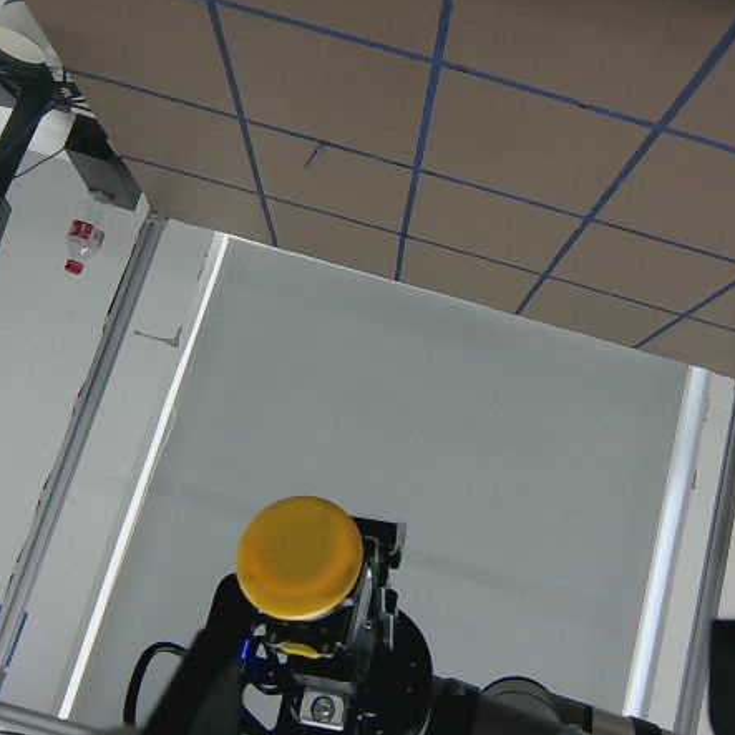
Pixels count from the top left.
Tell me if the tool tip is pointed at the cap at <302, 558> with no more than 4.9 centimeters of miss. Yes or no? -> No
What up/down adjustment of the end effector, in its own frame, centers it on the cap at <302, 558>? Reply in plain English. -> In the gripper's frame, the vertical correction needed to align with the cap at <302, 558> is 1.4 inches down.
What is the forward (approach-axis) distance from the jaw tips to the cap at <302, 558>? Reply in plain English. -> Along the tool axis, the cap at <302, 558> sits beyond the tool tip by 6.0 inches.
